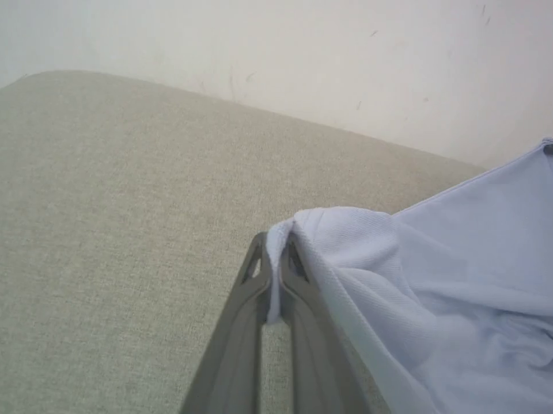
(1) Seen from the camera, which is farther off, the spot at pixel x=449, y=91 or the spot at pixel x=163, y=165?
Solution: The spot at pixel x=449, y=91
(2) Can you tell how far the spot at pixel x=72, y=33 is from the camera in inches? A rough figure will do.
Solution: Around 21 inches
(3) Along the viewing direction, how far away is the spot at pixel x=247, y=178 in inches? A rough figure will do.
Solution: Around 12 inches
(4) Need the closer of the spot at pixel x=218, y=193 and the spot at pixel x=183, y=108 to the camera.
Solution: The spot at pixel x=218, y=193
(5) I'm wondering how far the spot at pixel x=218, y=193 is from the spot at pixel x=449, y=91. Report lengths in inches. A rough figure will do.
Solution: Around 21 inches
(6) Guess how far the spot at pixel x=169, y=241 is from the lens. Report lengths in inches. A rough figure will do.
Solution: Around 9 inches
